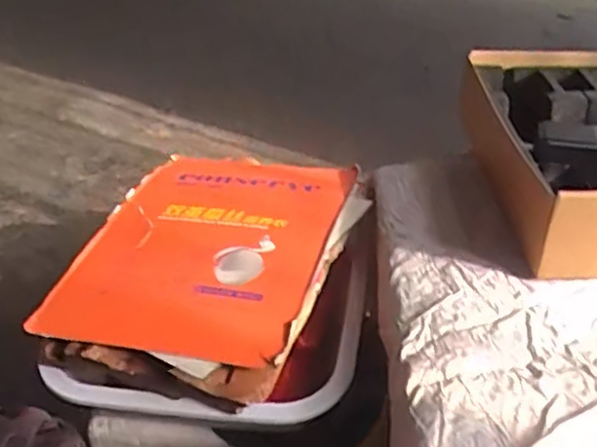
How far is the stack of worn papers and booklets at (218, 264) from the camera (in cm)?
67.1
